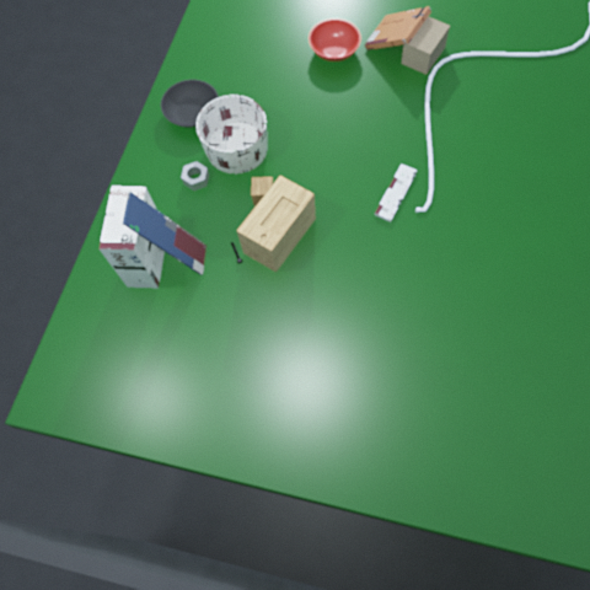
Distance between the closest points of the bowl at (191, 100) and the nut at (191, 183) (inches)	3
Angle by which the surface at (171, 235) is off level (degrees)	64
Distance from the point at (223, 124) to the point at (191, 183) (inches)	5
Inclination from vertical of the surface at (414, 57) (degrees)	0
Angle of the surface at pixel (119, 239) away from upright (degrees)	90
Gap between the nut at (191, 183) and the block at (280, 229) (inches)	5
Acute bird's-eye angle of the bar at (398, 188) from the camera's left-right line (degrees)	62
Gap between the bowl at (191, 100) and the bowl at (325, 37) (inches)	7
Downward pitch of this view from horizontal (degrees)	67
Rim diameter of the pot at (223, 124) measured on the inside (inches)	4
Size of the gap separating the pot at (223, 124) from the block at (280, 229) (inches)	3
